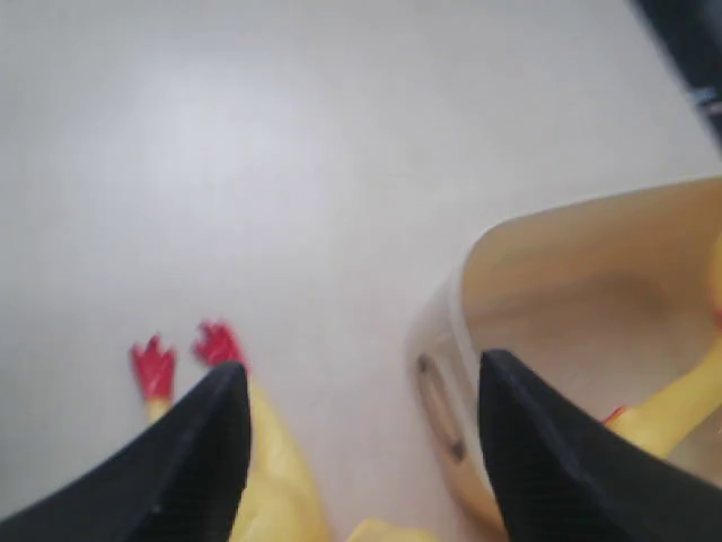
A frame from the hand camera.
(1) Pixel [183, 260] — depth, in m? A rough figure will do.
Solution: 0.39 m
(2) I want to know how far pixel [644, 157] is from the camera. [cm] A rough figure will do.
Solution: 48 cm
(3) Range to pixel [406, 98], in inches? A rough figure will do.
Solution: 19 in
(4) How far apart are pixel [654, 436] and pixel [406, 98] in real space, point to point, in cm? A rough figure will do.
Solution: 31 cm
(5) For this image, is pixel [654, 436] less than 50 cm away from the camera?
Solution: yep
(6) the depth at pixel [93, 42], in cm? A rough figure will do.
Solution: 45 cm
